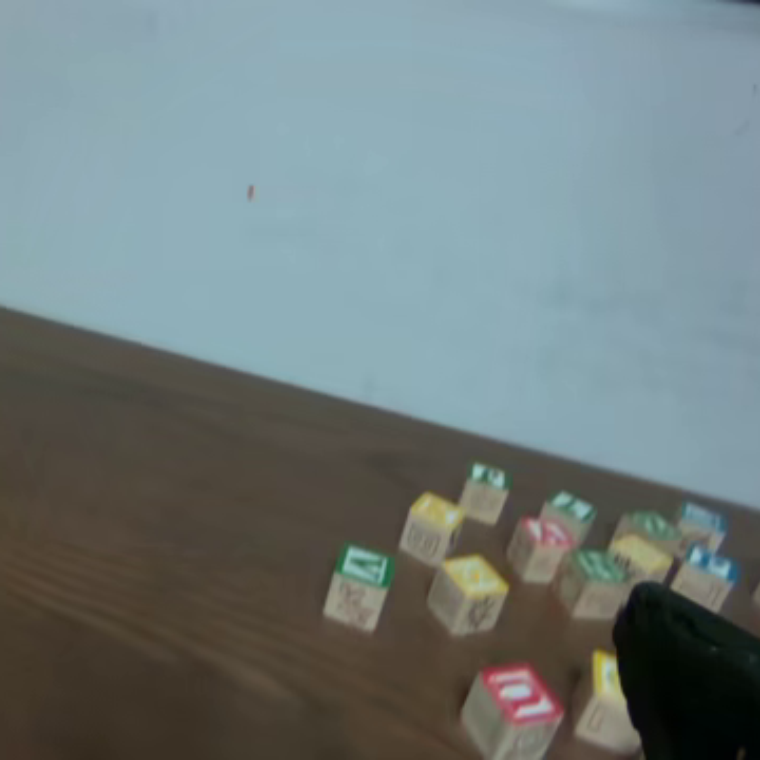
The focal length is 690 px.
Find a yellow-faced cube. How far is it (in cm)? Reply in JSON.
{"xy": [467, 598], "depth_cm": 37.6}
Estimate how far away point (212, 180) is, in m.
0.605
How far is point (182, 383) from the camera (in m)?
0.621
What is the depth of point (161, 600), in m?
0.374
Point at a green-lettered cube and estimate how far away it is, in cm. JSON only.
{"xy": [364, 573], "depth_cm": 37.5}
